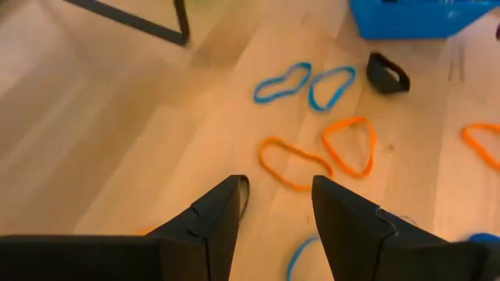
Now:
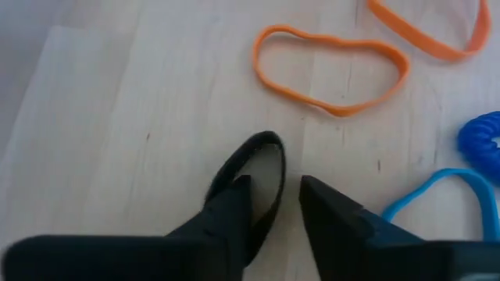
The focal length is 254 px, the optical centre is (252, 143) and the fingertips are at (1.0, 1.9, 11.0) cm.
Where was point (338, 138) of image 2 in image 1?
[292, 200]
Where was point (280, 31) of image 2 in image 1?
[276, 140]
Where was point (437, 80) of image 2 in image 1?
[348, 184]
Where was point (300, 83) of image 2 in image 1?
[280, 169]
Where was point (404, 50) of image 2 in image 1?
[333, 165]
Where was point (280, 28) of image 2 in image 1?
[277, 139]
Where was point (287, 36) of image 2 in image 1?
[279, 143]
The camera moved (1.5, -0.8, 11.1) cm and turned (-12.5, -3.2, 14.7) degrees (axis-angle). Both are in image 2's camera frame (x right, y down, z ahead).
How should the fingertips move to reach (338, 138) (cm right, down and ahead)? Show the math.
Same point in image 1: (292, 200)
Lens distortion: small
Without the rotation = (292, 200) rotated by (12.5, 3.2, -14.7) degrees = (312, 131)
Disparity in x = 312 - 338 = -26 px
Pixels from centre = 312 - 252 = 60 px
Depth = (focal length * move right - pixels from centre * move ahead) / disparity = (254 * 1.5 - 60 * 11.1) / (-26) = (381 - 666) / (-26) = -285 / (-26) = 11.0 cm
Right of the camera = (x - centre x) * depth / focal length = (338 - 252) * 11.0 / 254 = 3.7 cm
Down from the camera = (y - centre y) * depth / focal length = (138 - 143) * 11.0 / 254 = -0.2 cm
From the fingertips = (right, down, depth) - fingertips = (3.7, -0.2, 11.0) - (1.0, 1.9, 11.0) = (2.7, -2.1, 0.0) cm
Is that point where the fingertips would close? no
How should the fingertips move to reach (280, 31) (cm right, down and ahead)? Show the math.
Same point in image 1: (276, 140)
Lens distortion: small
Without the rotation = (276, 140) rotated by (12.5, 3.2, -14.7) degrees = (282, 76)
Disparity in y = 76 - 31 = 45 px
Pixels from centre = 76 - 143 = -67 px
Depth = (focal length * move down - pixels from centre * move ahead) / disparity = (254 * (-0.8) - (-67) * 11.1) / 45 = (-203.2 - (-743.7)) / 45 = 540.5 / 45 = 12.0 cm
Right of the camera = (x - centre x) * depth / focal length = (280 - 252) * 12.0 / 254 = 1.3 cm
Down from the camera = (y - centre y) * depth / focal length = (31 - 143) * 12.0 / 254 = -5.3 cm
From the fingertips = (right, down, depth) - fingertips = (1.3, -5.3, 12.0) - (1.0, 1.9, 11.0) = (0.3, -7.2, 1.0) cm
Is that point where the fingertips would close? no
